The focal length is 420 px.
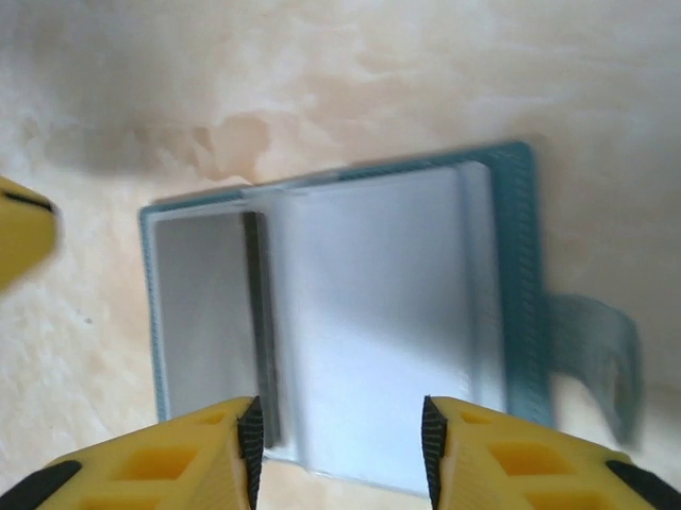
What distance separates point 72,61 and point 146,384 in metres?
0.162

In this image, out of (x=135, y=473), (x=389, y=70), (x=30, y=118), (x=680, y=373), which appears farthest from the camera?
(x=30, y=118)

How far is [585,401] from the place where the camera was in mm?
110

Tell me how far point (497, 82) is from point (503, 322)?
0.066m

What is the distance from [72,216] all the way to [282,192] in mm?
136

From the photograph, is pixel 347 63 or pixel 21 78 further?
pixel 21 78

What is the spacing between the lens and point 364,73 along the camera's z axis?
0.132 metres

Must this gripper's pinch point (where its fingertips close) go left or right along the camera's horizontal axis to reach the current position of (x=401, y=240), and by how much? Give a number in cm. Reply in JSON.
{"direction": "right", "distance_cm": 1.8}

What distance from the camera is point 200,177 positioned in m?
0.169

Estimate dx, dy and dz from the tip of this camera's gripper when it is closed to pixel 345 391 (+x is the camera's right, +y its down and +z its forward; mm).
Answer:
(1, 8, 45)

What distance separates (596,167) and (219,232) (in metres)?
0.120

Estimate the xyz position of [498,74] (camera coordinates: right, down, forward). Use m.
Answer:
(0.043, -0.051, 0.113)

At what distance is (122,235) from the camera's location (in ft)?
0.644

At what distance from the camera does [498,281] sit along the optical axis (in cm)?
11.6

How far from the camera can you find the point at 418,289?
0.127 m

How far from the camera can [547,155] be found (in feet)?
0.359

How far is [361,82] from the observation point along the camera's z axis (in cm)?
13.3

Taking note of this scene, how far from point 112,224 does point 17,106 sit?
0.103 meters

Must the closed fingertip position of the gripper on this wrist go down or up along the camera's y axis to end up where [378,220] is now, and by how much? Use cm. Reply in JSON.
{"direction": "up", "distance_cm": 4.7}

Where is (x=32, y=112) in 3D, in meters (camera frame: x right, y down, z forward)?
(-0.167, -0.080, 0.224)

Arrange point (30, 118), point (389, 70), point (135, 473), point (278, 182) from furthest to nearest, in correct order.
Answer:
point (30, 118) > point (278, 182) > point (389, 70) > point (135, 473)

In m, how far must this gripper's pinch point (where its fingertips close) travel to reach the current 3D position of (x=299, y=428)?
0.066

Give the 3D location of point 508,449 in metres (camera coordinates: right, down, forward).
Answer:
(0.028, 0.032, 0.070)

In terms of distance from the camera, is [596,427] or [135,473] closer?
[135,473]

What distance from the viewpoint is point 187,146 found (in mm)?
171

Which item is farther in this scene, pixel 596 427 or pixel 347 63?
pixel 347 63

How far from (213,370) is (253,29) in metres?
0.132
